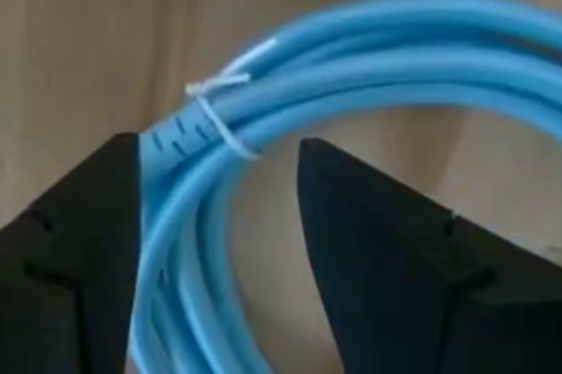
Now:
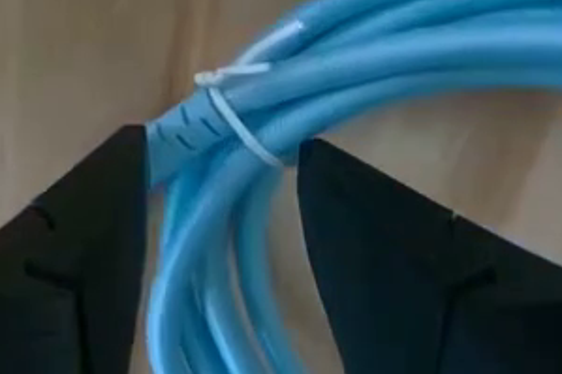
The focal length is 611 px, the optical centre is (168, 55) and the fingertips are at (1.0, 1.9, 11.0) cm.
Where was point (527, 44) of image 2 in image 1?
[451, 64]
